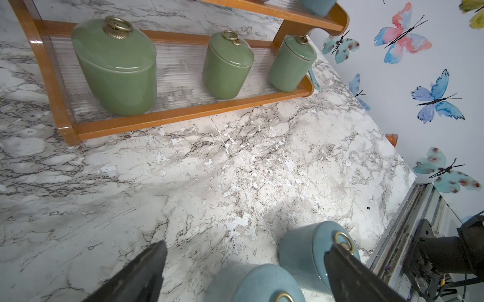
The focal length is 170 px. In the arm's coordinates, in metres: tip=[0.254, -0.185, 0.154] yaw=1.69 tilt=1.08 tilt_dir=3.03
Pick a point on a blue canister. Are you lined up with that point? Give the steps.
Blue canister: pixel (244, 282)
Where the gripper would land if it went straight down: (197, 259)
Gap right in the picture ≈ 0.025 m
Gap up in the picture ≈ -0.018 m
Picture right, in the arm's axes = (cos(yaw), sin(yaw)) = (cos(1.69), sin(1.69)) = (-0.119, 0.993)
Picture up, in the arm's axes = (-sin(yaw), cos(yaw)) = (-0.993, -0.119)
Move = gap right × picture right + gap up × picture up = 0.025 × (-0.119, 0.993) + (-0.018) × (-0.993, -0.119) = (0.015, 0.027) m
Target = tip + move = (0.254, -0.185) + (0.015, 0.027) = (0.269, -0.158) m
Distance to move = √(0.015² + 0.027²) = 0.031 m
Lined up (within 0.02 m)? 0.031 ≥ 0.02, so no
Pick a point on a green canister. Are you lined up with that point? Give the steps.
Green canister: pixel (115, 50)
Where the gripper would land if it went straight down: (197, 259)
Gap right in the picture ≈ -0.125 m
Gap up in the picture ≈ 0.162 m
Picture right, in the arm's axes = (cos(yaw), sin(yaw)) = (cos(1.69), sin(1.69)) = (-0.119, 0.993)
Picture up, in the arm's axes = (-sin(yaw), cos(yaw)) = (-0.993, -0.119)
Move = gap right × picture right + gap up × picture up = -0.125 × (-0.119, 0.993) + 0.162 × (-0.993, -0.119) = (-0.146, -0.143) m
Target = tip + move = (0.254, -0.185) + (-0.146, -0.143) = (0.108, -0.328) m
Distance to move = √((-0.146)² + (-0.143)²) = 0.204 m
Lined up (within 0.02 m)? 0.204 ≥ 0.02, so no
